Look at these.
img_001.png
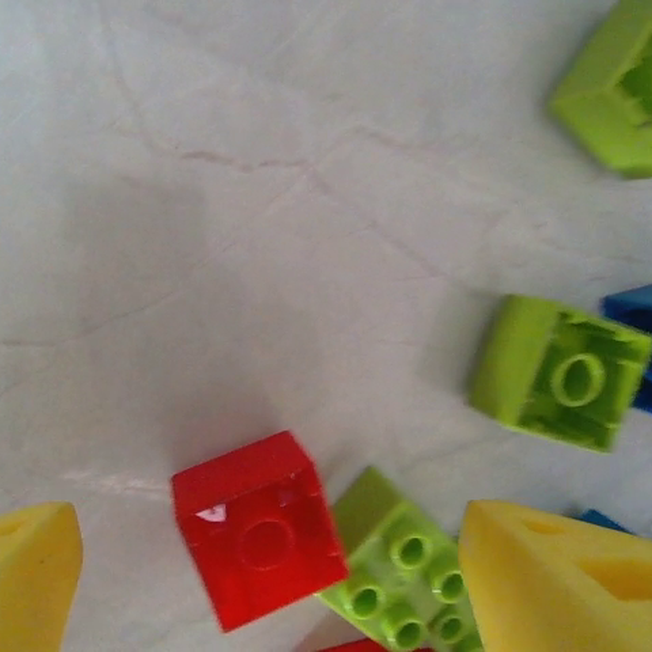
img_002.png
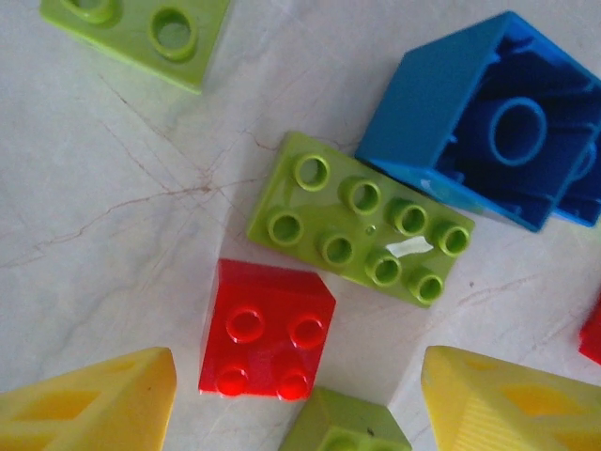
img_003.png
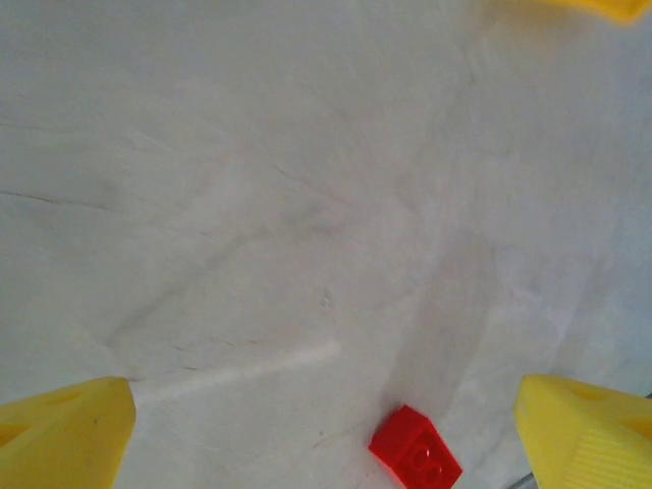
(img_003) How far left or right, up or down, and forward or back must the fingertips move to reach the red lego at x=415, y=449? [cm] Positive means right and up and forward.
(4.8, -11.2, 7.0)
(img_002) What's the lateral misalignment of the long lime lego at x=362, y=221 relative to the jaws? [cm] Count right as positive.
1.8
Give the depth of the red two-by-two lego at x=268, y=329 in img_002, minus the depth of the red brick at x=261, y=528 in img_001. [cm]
-2.7
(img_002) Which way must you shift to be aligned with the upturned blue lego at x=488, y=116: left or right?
right
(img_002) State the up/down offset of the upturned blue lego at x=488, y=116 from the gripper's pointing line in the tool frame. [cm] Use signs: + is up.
6.0
